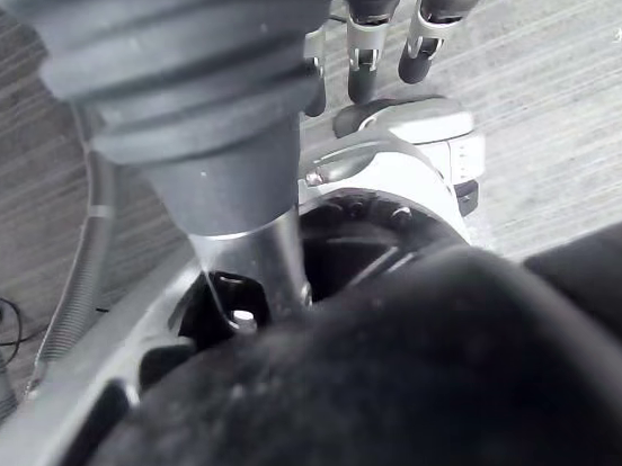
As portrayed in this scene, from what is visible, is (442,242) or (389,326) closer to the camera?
(389,326)

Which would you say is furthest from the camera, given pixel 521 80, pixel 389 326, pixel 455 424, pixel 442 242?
pixel 521 80

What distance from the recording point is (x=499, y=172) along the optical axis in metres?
0.563

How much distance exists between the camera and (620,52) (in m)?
0.515

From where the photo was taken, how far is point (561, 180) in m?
0.562

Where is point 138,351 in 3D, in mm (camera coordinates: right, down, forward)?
(-30, 21, 58)

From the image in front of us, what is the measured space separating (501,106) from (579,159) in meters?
0.152

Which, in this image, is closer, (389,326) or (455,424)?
(455,424)

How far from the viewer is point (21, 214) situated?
0.620 metres

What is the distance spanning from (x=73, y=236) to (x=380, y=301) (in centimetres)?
71.9

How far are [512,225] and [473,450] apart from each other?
2.052ft

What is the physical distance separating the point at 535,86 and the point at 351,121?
0.282m

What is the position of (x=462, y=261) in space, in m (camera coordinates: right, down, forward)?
(0.033, 0.006, 0.075)

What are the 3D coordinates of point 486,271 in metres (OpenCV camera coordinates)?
(0.035, 0.008, 0.070)

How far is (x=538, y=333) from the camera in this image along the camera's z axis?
50 millimetres

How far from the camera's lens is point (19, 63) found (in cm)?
56.3

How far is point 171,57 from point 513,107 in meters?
0.618

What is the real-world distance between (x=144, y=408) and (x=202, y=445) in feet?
0.036

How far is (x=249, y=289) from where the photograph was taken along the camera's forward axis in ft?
0.236

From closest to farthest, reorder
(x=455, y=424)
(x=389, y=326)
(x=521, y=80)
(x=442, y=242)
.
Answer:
(x=455, y=424), (x=389, y=326), (x=442, y=242), (x=521, y=80)

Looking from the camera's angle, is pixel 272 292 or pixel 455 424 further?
pixel 272 292

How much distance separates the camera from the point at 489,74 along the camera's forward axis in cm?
53.0

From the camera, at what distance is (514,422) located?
4.6 cm
